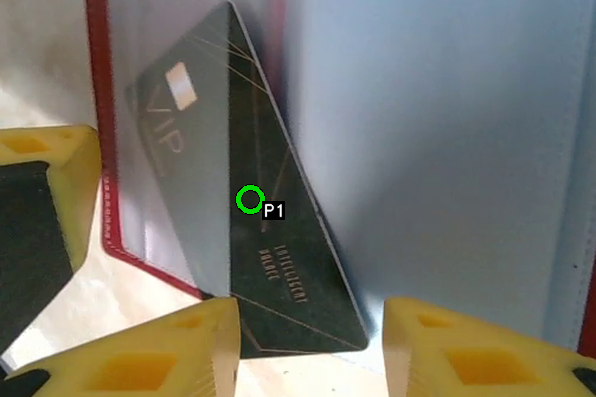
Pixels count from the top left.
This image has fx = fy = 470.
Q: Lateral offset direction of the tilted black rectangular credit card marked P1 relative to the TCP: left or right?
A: left
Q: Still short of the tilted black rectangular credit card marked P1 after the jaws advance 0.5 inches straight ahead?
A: Yes.
